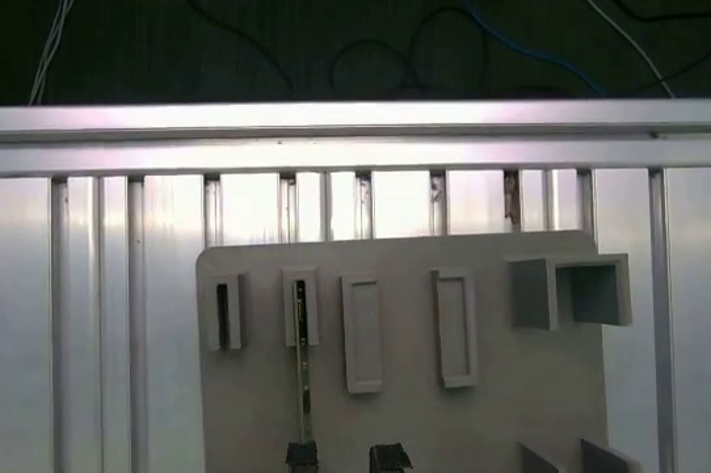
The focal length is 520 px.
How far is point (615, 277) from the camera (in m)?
0.232
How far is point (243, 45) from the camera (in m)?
1.111
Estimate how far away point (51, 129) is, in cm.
26.9
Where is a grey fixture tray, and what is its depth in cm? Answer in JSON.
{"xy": [451, 350], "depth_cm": 25.6}
